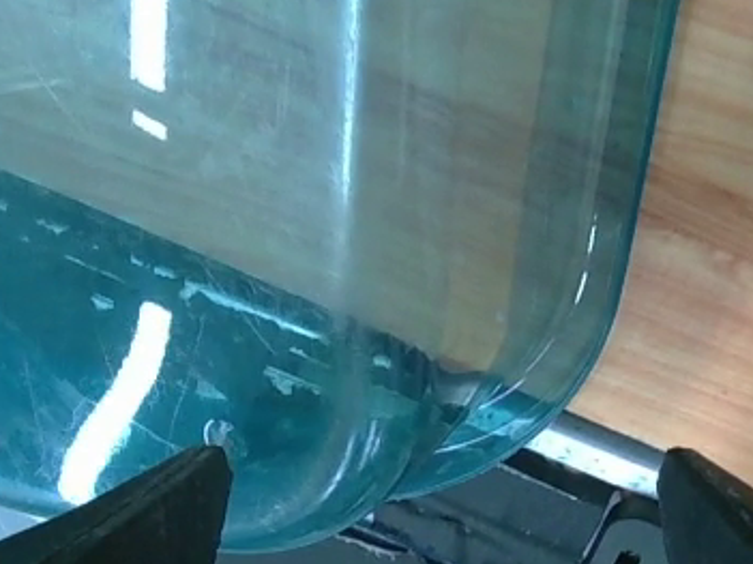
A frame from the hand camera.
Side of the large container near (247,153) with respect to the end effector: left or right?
Left.
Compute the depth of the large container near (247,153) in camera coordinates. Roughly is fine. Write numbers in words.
Two hundred twenty millimetres.
